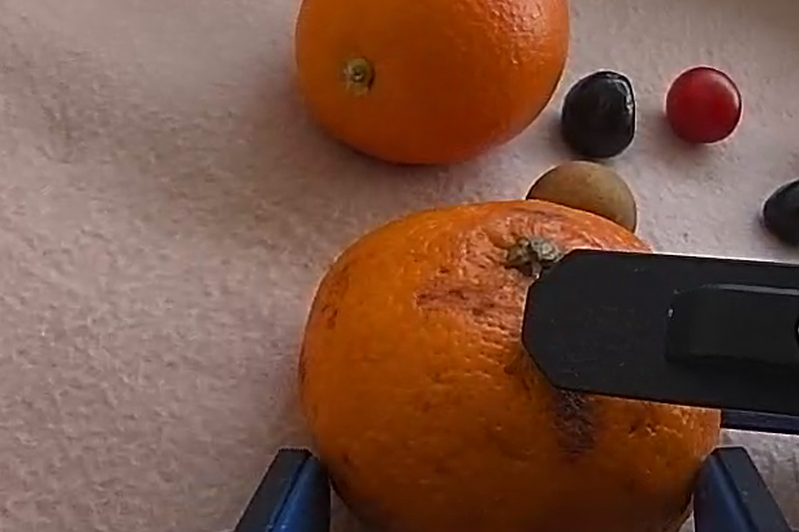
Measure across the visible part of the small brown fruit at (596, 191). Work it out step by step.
Real size ≈ 2.3 cm
Edge pixels: (543, 174), (634, 203)
Size in the image = sqrt((634 - 543)^2 + (203 - 174)^2) = 96 px
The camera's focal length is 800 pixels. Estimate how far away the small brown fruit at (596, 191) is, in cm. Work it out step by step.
Depth = focal length * real size / size in the image = 800 * 2.3 / 96 = 19.2 cm
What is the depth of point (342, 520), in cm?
13.1
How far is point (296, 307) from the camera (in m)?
0.156
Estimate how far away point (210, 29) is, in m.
0.195
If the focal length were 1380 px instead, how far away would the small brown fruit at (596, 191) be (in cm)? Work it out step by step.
Depth = focal length * real size / size in the image = 1380 * 2.3 / 96 = 33.1 cm
